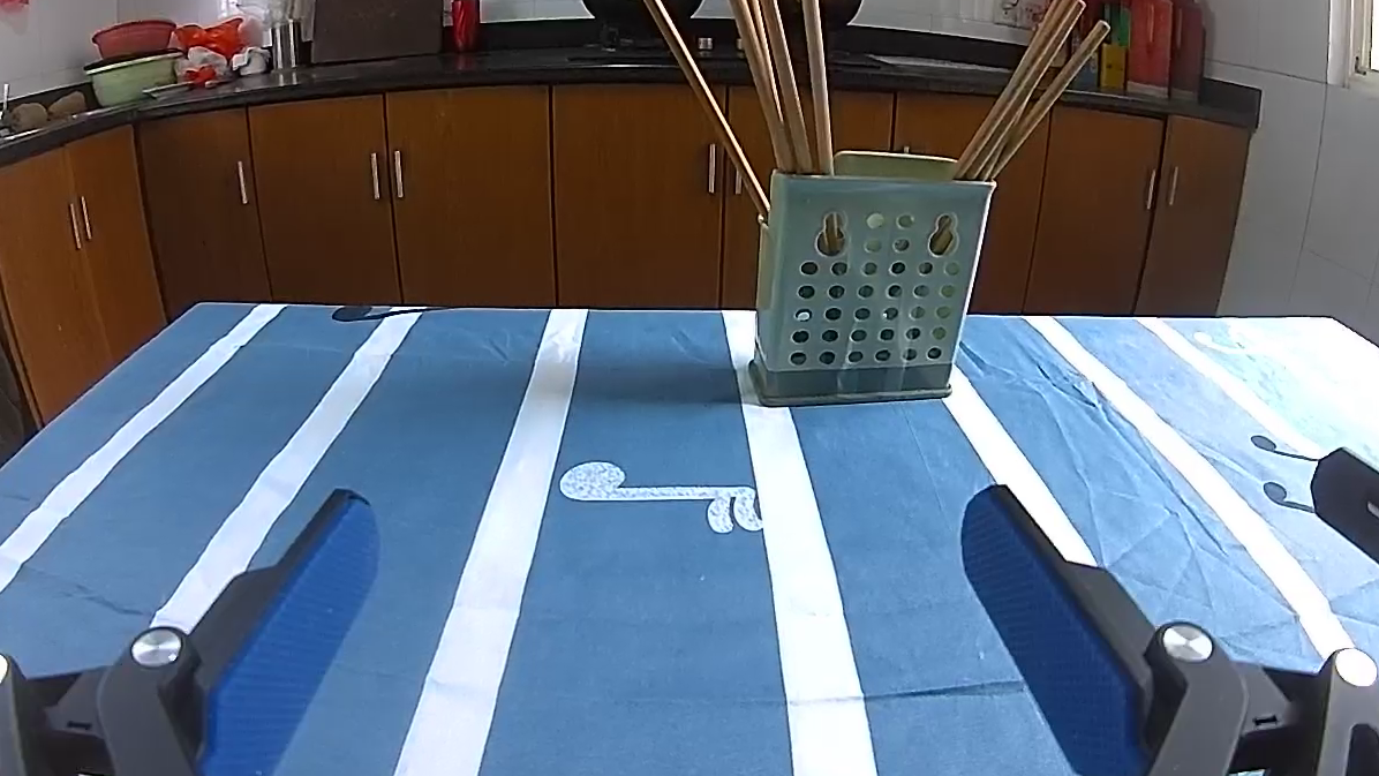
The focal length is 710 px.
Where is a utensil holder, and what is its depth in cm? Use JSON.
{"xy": [871, 249], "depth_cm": 38.3}
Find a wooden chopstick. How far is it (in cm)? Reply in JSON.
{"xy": [826, 155], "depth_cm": 35.1}
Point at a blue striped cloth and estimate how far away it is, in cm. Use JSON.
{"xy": [672, 738], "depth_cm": 20.6}
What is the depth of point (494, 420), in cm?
39.4
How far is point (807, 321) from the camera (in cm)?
40.1
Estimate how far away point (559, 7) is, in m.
1.88
